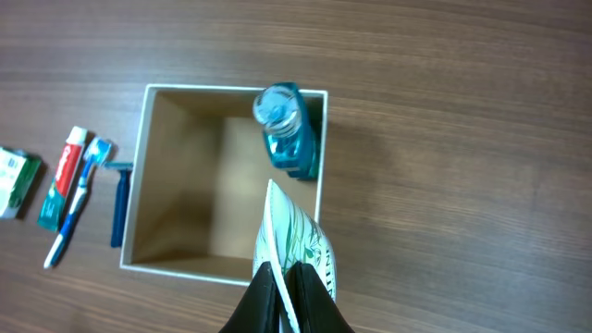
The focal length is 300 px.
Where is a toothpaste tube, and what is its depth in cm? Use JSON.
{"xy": [54, 203], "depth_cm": 40.1}
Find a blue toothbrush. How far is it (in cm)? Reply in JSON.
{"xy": [97, 152], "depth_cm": 40.5}
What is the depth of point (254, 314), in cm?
6.1
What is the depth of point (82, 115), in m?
0.427
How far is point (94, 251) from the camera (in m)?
0.399
